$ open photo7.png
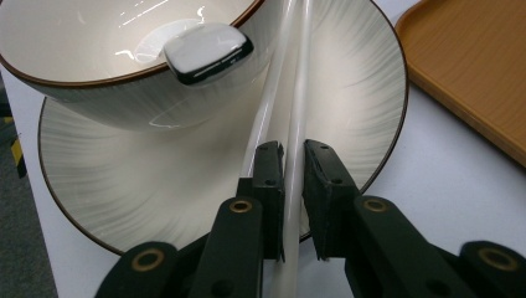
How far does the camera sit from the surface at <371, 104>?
About 126 mm.
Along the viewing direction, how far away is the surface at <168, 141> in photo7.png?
Depth: 145 mm.
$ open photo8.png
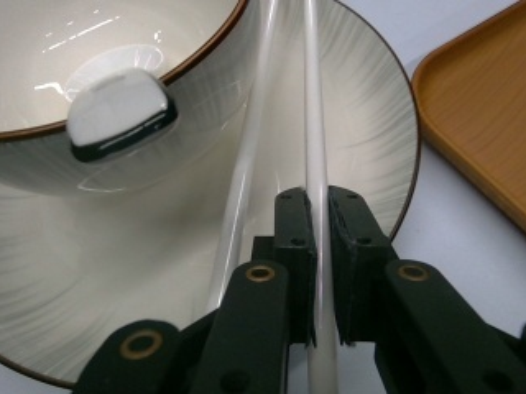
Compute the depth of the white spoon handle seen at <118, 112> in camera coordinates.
56 mm from the camera.
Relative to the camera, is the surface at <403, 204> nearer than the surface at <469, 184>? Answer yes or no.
yes
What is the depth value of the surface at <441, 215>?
Close to 136 mm.
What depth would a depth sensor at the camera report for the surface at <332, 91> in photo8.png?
Depth: 156 mm.
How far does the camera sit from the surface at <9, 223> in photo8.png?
Estimated at 141 mm.
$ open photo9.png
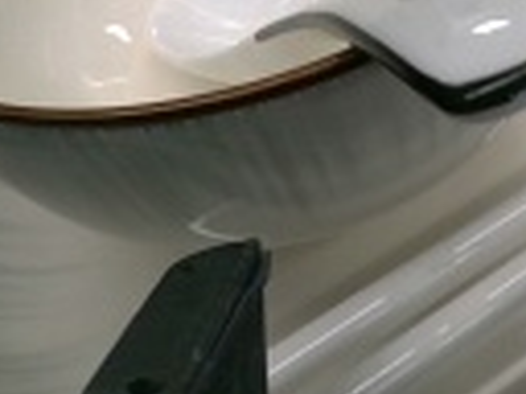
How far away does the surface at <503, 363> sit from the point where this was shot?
144 mm or so.
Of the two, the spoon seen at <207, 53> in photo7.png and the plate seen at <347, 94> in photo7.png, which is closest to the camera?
Should be the spoon.
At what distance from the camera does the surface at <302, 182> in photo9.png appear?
Approximately 115 mm.
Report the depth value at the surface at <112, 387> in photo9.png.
About 70 mm.
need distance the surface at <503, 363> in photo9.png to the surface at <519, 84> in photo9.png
84 mm or so.
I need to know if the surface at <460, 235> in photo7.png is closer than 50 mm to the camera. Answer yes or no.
no
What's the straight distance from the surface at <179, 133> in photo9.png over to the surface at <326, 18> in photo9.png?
Best guess: 21 mm.
